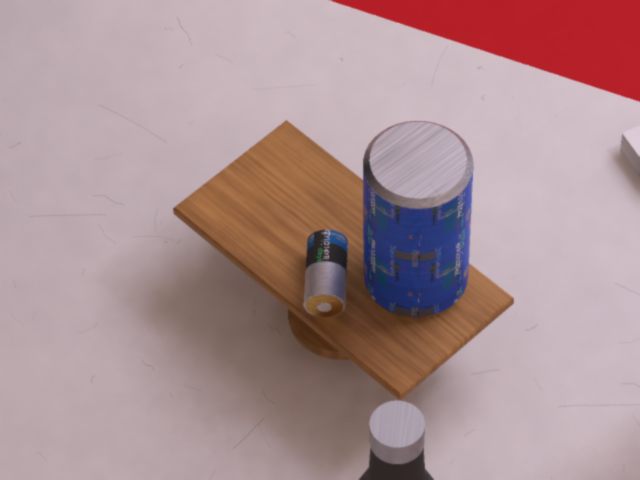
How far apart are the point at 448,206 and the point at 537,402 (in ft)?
0.641

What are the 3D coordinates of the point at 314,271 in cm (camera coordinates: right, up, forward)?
(-0.3, -2.0, 171.0)

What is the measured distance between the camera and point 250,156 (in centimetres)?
179.5

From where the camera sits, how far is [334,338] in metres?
1.709

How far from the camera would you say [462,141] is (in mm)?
1647

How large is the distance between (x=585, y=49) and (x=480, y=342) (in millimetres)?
1258

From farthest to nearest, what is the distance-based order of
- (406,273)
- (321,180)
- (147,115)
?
(147,115) → (321,180) → (406,273)

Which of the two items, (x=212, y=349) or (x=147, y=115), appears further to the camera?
(x=147, y=115)

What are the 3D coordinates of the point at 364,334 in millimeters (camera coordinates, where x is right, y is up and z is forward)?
(28, -59, 1711)

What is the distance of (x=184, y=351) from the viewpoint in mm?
1792

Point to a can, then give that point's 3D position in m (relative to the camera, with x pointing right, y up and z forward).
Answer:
(417, 218), at (0.058, 0.013, 1.629)

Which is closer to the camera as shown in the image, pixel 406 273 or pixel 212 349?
pixel 406 273

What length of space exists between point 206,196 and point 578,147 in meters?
0.276

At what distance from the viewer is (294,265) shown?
68.62 inches

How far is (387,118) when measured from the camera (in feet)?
6.249

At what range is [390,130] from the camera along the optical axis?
64.98 inches

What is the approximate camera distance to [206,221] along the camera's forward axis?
1.765 meters

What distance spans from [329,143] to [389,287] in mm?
223
